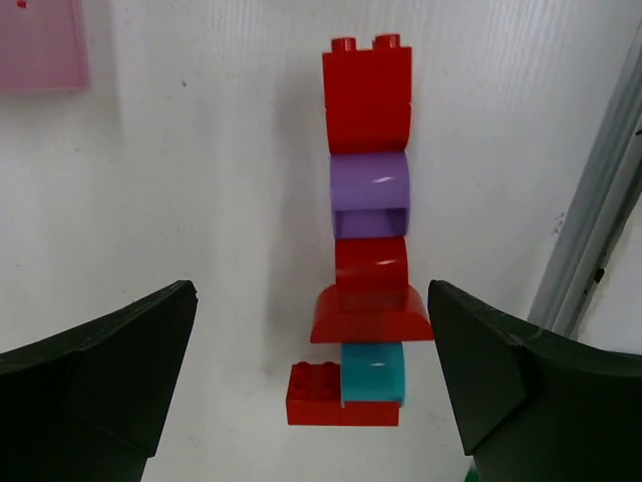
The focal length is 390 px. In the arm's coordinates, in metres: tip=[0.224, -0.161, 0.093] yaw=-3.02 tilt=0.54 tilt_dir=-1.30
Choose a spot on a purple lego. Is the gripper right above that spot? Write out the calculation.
Purple lego: pixel (368, 183)
Going straight down, the gripper lands at: (327, 224)
Offset right in the picture ≈ 0.022 m
Offset up in the picture ≈ 0.036 m
Picture right, in the arm's axes = (cos(yaw), sin(yaw)) = (cos(-3.02), sin(-3.02)) = (-0.993, -0.121)
Picture up, in the arm's axes = (-sin(yaw), cos(yaw)) = (0.121, -0.993)
Move = offset right × picture right + offset up × picture up = 0.022 × (-0.993, -0.121) + 0.036 × (0.121, -0.993) = (-0.017, -0.038) m
New position = tip + move = (0.224, -0.161) + (-0.017, -0.038) = (0.207, -0.199) m
Distance to move = √((-0.017)² + (-0.038)²) = 0.042 m
Lined up (within 0.02 m)? 0.042 ≥ 0.02, so no
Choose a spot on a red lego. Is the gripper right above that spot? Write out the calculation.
Red lego: pixel (348, 316)
Going straight down, the gripper lands at: (327, 224)
Offset right in the picture ≈ 0.014 m
Offset up in the picture ≈ -0.032 m
Picture right, in the arm's axes = (cos(yaw), sin(yaw)) = (cos(-3.02), sin(-3.02)) = (-0.993, -0.121)
Picture up, in the arm's axes = (-sin(yaw), cos(yaw)) = (0.121, -0.993)
Move = offset right × picture right + offset up × picture up = 0.014 × (-0.993, -0.121) + (-0.032) × (0.121, -0.993) = (-0.018, 0.030) m
New position = tip + move = (0.224, -0.161) + (-0.018, 0.030) = (0.206, -0.131) m
Distance to move = √((-0.018)² + 0.030²) = 0.035 m
Lined up (within 0.02 m)? 0.035 ≥ 0.02, so no
